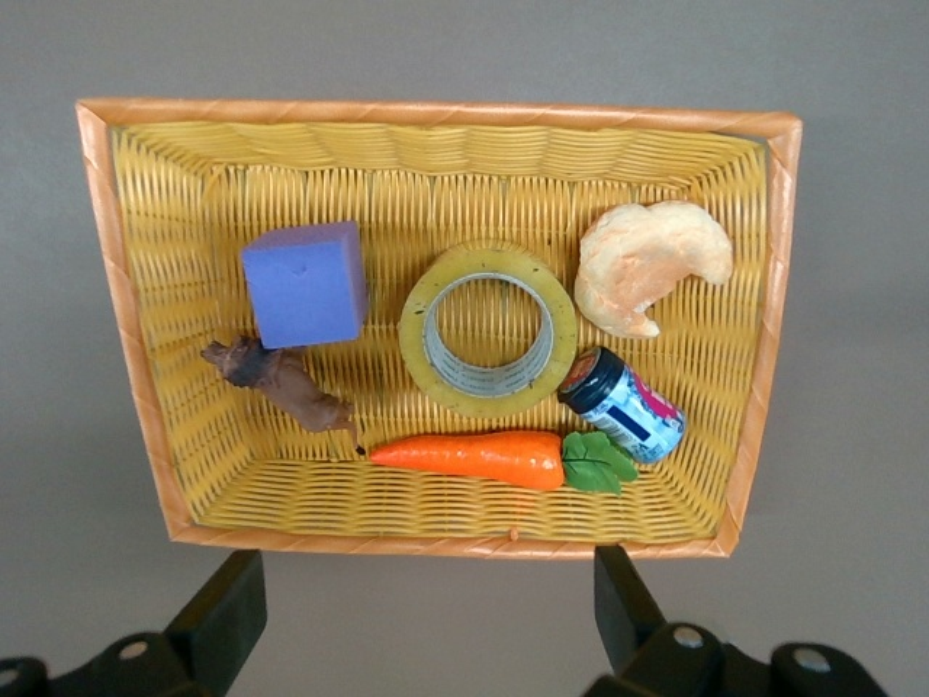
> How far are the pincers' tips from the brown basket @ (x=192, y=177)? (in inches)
About 11.9 in
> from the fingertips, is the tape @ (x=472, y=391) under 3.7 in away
Nope
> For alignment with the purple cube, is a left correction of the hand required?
Yep
